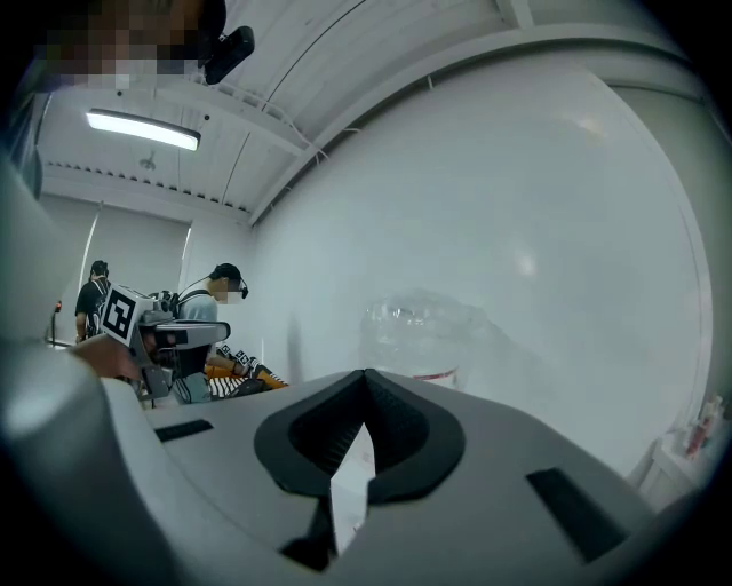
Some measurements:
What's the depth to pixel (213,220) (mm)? Its depth is about 2003mm.
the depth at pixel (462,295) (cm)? That's 55.8cm.
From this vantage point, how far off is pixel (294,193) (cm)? I'd estimate 164.3cm.
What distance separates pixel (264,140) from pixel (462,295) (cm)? roughly 206.8cm
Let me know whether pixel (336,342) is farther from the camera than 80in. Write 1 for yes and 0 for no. 0
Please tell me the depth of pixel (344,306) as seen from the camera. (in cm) It's roughly 93.6cm from the lens.
